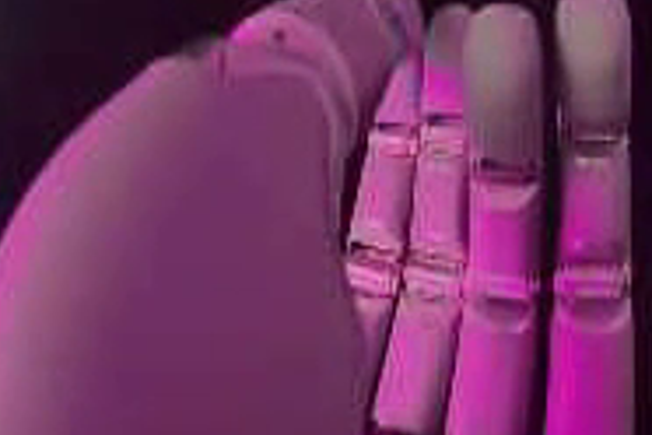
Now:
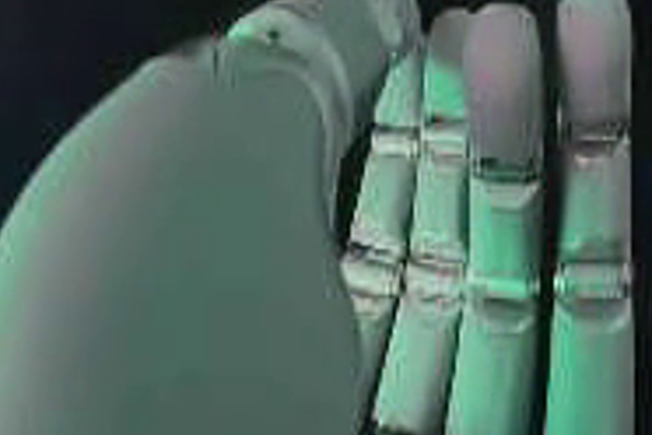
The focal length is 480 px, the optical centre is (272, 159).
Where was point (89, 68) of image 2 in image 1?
[107, 43]
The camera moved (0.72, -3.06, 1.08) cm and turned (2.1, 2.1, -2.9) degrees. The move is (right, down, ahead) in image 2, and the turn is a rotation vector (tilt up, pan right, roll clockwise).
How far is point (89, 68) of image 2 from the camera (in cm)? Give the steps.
Same point in image 1: (107, 43)
Lens distortion: too large to triangulate
Depth by eye ≈ 106.9 cm
